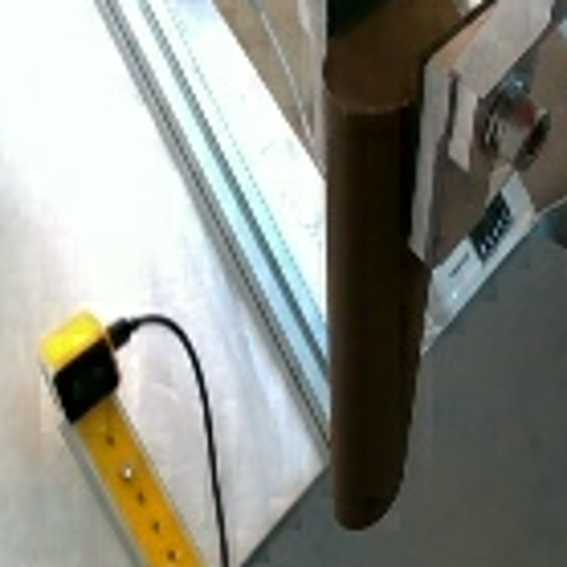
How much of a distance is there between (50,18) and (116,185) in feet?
0.394

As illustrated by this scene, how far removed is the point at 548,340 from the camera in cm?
54.6

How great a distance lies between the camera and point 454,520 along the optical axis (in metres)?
0.453

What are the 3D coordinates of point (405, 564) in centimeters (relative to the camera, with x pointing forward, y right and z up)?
(43.6, 8.6, -14.8)

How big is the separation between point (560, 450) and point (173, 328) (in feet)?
1.024

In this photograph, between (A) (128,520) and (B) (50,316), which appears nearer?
(A) (128,520)

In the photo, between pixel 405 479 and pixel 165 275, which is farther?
pixel 165 275

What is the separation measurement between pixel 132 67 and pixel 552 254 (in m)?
0.419

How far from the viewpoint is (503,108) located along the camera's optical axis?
0.337ft

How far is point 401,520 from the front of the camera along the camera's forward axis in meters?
0.458

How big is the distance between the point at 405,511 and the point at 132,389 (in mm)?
232

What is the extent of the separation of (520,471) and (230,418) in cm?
24.6

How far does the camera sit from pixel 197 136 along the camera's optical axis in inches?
22.73

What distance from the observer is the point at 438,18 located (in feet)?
0.414

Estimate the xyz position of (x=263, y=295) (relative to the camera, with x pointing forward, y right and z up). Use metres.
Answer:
(0.571, -0.017, -0.008)

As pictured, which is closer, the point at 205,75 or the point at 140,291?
the point at 140,291

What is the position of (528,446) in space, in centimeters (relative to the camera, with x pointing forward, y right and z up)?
(48.3, 19.3, -9.7)

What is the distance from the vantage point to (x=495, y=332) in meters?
0.558

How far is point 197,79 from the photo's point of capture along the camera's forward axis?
583mm

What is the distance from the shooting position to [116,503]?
482mm

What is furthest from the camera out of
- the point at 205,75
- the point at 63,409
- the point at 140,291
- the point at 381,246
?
the point at 205,75

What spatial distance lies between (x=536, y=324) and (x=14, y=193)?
0.449 meters

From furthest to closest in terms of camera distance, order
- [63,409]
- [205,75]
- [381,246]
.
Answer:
[205,75], [63,409], [381,246]
